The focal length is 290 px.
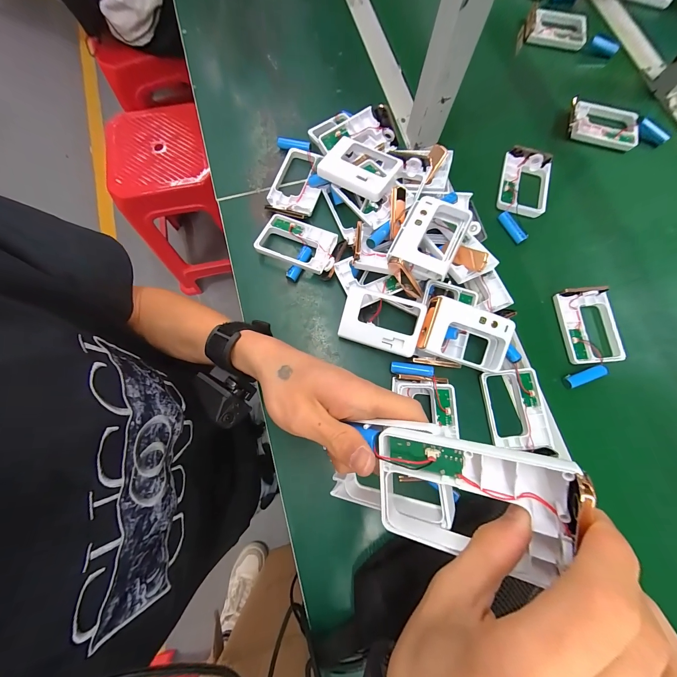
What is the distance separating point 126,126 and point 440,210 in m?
0.92

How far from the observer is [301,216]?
40.1 centimetres

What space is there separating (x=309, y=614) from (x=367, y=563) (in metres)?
0.08

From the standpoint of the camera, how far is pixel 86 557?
0.592 feet

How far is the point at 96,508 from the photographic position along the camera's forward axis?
192 mm

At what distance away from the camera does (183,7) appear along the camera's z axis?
77.9 cm

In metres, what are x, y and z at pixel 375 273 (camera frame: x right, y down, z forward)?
(0.046, -0.080, 0.356)

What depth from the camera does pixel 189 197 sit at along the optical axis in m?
0.76

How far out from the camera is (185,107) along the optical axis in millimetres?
758

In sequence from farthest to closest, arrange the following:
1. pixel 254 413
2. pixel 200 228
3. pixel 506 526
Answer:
pixel 200 228 → pixel 254 413 → pixel 506 526

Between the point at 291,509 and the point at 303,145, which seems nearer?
the point at 291,509

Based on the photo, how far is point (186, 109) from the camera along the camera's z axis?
0.76 metres

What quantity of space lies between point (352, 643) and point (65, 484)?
0.29m

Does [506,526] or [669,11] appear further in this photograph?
[669,11]

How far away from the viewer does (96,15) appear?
2.442 ft

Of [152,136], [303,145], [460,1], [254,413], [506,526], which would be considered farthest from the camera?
[152,136]

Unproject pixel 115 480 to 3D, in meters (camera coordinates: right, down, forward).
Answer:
(-0.161, 0.103, 0.208)

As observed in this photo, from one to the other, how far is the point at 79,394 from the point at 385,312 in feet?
1.01

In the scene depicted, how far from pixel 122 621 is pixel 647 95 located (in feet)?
3.23

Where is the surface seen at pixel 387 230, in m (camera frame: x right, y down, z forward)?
(0.061, -0.135, 0.362)

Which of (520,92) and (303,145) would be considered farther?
(520,92)

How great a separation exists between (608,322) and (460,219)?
0.25 m

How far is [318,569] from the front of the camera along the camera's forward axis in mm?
319
